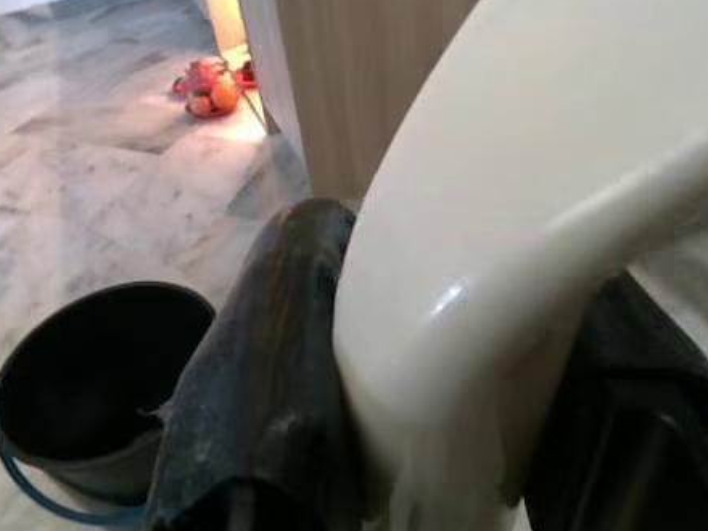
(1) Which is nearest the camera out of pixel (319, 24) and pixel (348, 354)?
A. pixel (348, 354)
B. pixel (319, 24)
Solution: A
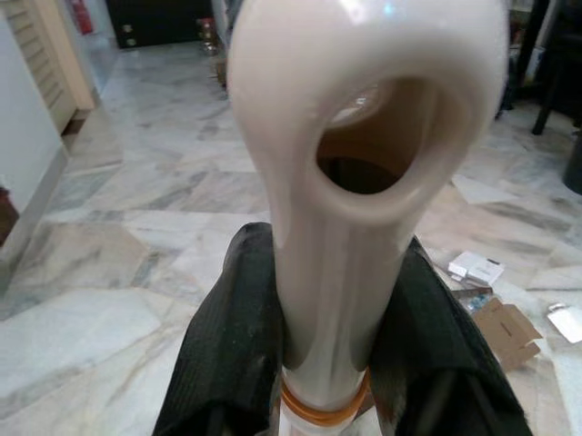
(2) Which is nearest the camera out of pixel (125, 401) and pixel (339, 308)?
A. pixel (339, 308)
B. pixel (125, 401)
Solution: A
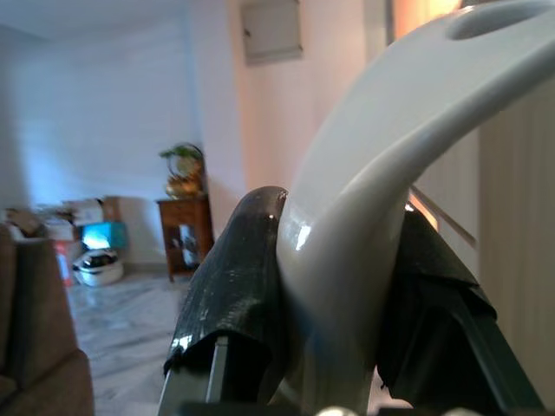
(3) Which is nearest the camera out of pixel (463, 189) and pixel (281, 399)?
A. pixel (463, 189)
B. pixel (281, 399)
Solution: B
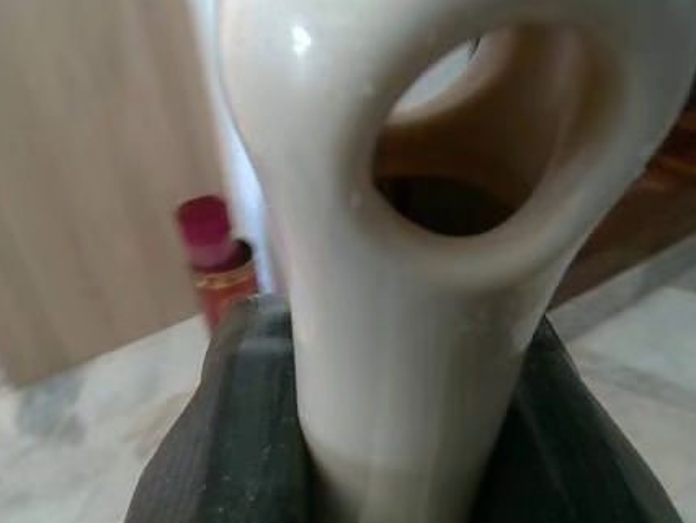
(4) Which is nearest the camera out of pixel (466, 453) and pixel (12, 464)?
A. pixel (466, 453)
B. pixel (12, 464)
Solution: A
